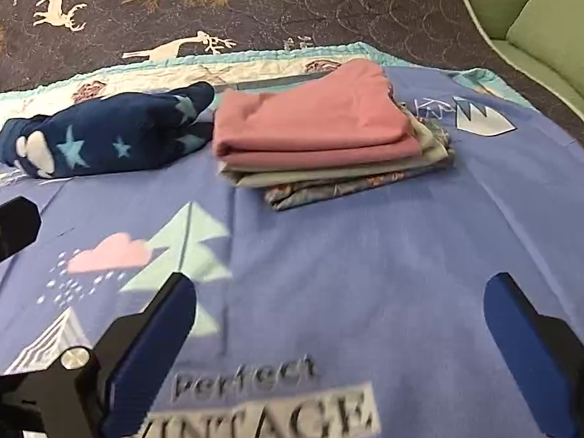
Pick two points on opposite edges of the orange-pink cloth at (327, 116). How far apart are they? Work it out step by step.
Real size ≈ 18.7 cm
Edge pixels: (214, 134), (396, 106)
Apparent size = √((396 − 214)² + (134 − 106)²) = 184 px
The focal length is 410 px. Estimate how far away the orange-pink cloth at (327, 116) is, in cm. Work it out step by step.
Distance from the camera = focal length × real size / apparent size = 410 × 18.7 / 184 = 41.7 cm
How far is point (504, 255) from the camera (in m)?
0.319
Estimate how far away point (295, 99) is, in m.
0.475
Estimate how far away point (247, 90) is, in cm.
82.6
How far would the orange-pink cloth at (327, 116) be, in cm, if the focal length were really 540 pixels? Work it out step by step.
Distance from the camera = focal length × real size / apparent size = 540 × 18.7 / 184 = 54.9 cm
